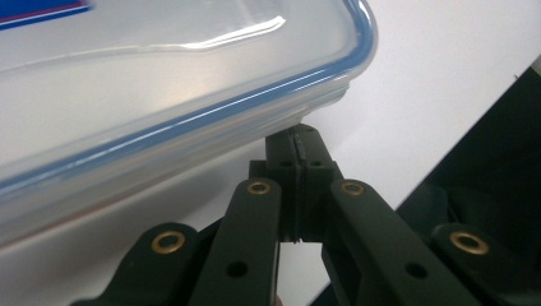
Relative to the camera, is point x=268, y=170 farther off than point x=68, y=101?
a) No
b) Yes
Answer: a
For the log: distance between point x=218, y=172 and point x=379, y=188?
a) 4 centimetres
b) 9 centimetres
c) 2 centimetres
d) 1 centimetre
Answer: b
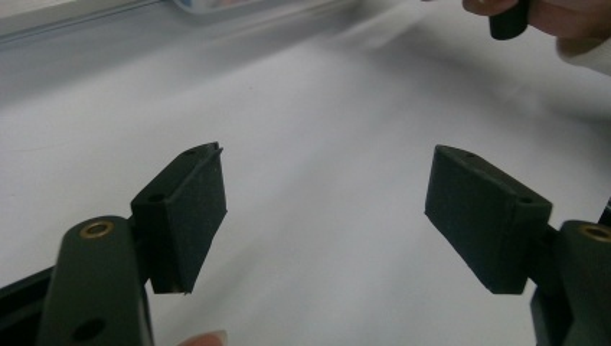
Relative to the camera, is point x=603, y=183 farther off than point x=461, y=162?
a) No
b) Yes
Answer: b
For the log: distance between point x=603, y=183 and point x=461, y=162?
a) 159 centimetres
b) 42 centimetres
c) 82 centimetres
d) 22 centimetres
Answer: d
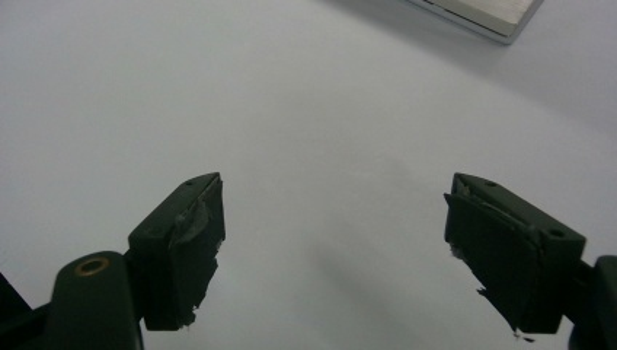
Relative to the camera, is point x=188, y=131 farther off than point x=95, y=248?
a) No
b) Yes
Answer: b
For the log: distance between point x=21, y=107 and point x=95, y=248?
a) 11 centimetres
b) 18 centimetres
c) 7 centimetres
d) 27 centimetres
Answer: a
